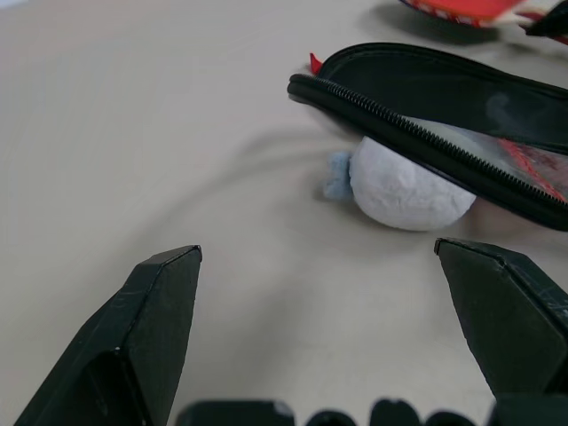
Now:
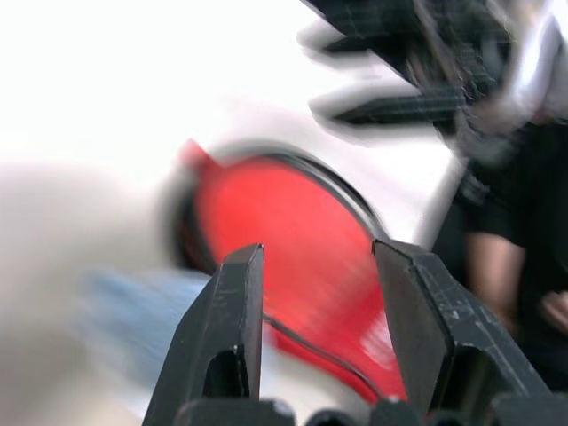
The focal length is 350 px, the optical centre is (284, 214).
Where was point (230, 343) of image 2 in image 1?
on the gripper
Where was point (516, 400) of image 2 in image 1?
on the gripper
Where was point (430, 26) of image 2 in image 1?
out of view
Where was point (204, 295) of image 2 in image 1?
on the gripper
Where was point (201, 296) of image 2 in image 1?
on the gripper
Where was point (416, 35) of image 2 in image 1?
out of view
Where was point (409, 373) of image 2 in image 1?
on the gripper
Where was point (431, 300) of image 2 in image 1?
on the gripper
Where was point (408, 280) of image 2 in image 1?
on the gripper
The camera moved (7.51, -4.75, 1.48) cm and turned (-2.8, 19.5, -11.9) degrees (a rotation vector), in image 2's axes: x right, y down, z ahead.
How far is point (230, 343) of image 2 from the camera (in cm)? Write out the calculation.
Match in image 1: it moves with the camera, so can't triangulate
Estimated depth: about 6.1 cm
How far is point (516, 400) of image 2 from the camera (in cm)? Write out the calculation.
Match in image 1: it moves with the camera, so can't triangulate
Estimated depth: about 5.5 cm
